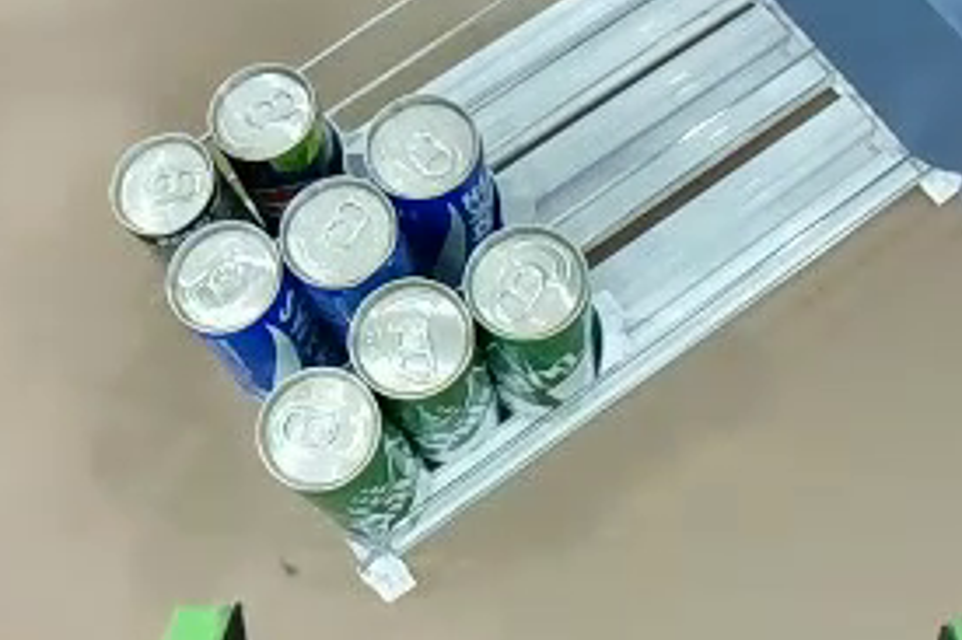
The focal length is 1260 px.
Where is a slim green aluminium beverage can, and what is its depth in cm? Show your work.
Location: (526, 288)
Endpoints: (486, 333), (588, 297)
Size in pixels = sqrt((588 - 486)**2 + (333 - 297)**2) = 108 px
Physical size ~ 4.4 cm
Depth = focal length * physical size / size in pixels = 1260 * 4.4 / 108 = 51.3 cm
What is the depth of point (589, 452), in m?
0.635
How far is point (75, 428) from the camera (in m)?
0.654
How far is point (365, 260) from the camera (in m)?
0.524
